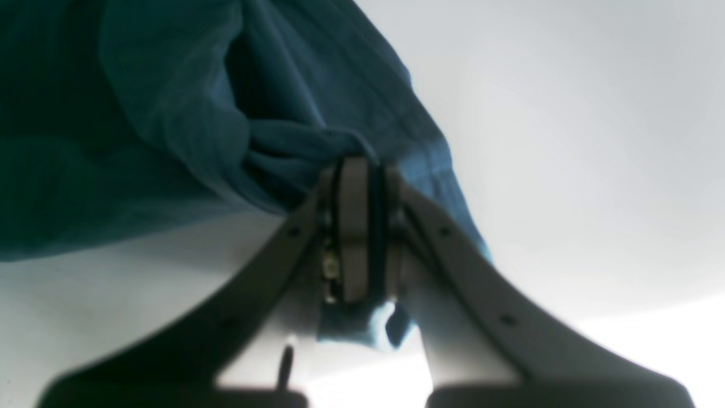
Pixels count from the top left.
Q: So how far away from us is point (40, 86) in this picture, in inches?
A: 6.3 in.
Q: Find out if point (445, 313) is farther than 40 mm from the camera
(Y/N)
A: Y.
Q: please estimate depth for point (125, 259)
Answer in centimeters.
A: 19.5 cm.
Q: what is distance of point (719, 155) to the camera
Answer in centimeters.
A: 17.8 cm.
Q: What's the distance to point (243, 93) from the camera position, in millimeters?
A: 140 mm.
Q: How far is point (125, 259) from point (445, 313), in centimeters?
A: 19.6 cm.
